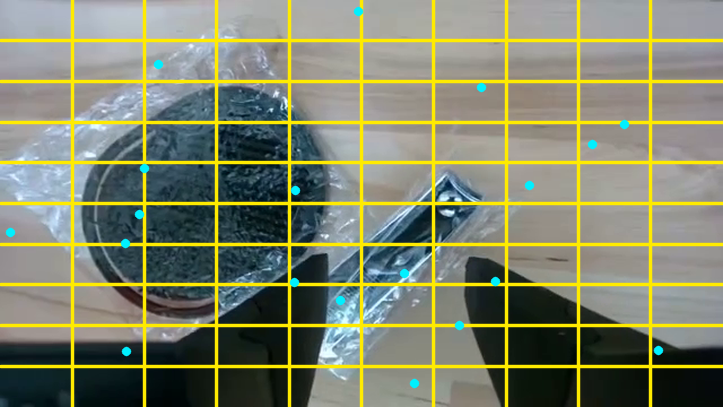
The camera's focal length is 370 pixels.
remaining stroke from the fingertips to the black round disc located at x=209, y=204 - 30 mm
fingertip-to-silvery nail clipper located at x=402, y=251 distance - 23 mm
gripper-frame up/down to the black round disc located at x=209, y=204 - 9 mm up
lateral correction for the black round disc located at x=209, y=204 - 66 mm to the left
